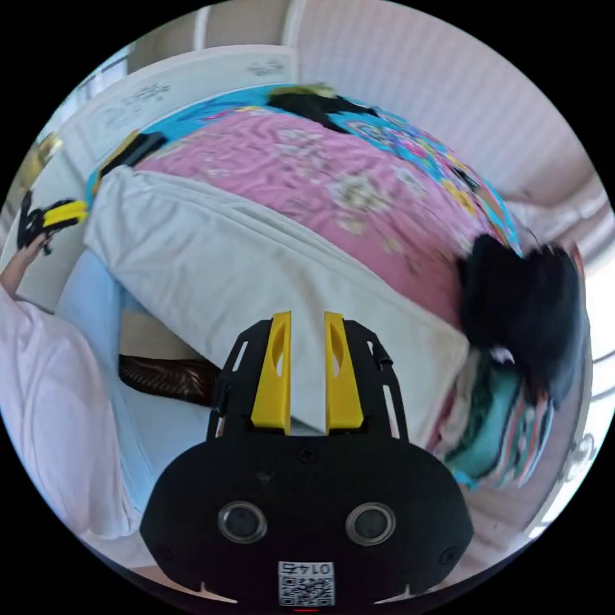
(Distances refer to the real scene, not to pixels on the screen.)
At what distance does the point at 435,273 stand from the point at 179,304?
54.6 cm

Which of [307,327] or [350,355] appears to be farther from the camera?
[307,327]

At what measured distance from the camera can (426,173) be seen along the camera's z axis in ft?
1.70

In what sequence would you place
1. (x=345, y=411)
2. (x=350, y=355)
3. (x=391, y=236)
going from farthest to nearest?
(x=391, y=236) → (x=350, y=355) → (x=345, y=411)

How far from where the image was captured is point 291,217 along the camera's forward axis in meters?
0.34

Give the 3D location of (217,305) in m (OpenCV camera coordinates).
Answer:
(-0.150, -0.015, 0.287)

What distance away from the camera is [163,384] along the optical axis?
0.992 ft

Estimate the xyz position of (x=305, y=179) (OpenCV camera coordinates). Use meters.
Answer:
(-0.001, -0.344, 0.388)

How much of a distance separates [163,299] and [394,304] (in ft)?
1.40

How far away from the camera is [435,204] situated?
1.453 feet

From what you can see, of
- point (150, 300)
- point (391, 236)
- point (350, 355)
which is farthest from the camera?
point (391, 236)

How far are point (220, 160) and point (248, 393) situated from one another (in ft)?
1.96

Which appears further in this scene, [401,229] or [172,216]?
[401,229]

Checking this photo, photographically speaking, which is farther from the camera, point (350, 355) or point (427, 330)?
point (427, 330)

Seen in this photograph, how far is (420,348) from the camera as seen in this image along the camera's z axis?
0.29m

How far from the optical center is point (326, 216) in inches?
14.03

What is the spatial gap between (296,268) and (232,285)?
0.378ft

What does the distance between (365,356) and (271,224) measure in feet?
1.08

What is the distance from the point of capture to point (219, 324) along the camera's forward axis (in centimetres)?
28.3

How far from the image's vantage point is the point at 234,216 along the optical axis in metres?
0.32

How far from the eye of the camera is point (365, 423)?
0.191 feet

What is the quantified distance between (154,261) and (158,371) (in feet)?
0.80

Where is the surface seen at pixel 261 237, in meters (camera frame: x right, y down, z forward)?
(-0.084, -0.145, 0.320)
